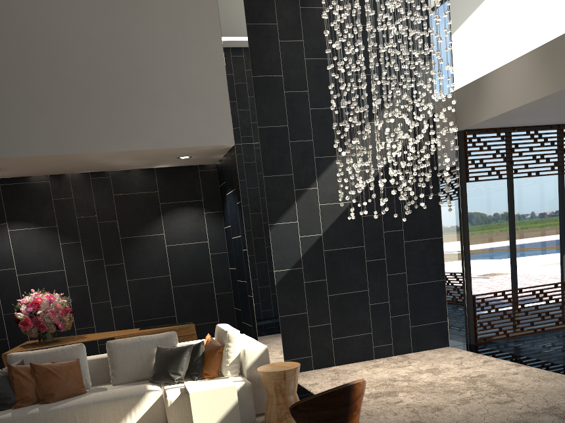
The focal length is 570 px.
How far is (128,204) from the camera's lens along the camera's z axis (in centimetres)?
777

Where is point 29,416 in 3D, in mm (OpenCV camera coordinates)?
(-2167, 1716, 4609)

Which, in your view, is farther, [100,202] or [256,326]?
[100,202]

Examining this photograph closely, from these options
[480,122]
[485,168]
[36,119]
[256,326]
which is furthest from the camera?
[485,168]

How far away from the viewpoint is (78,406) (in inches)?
186

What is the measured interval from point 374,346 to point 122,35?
4.60 metres

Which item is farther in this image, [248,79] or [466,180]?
[466,180]

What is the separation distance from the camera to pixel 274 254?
22.7 ft

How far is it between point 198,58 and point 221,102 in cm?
51

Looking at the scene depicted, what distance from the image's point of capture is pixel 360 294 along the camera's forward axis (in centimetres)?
717

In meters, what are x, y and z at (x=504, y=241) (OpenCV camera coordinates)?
(3.02, 0.41, 7.81)

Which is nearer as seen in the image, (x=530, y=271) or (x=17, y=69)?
(x=17, y=69)

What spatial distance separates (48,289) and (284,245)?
3.15m

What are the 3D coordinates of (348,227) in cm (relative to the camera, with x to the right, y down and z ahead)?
(82, 21, 720)

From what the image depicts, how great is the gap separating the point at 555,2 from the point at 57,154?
21.8 ft

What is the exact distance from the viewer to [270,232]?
6928 mm

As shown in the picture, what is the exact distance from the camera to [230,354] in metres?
5.16

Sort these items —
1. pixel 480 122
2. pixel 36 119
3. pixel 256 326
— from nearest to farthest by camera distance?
pixel 36 119 → pixel 256 326 → pixel 480 122

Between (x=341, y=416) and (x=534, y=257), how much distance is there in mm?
6352

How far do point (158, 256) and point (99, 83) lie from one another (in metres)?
2.31

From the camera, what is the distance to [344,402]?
2.48 metres

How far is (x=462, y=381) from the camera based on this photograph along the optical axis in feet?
18.4

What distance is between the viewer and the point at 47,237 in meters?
7.45
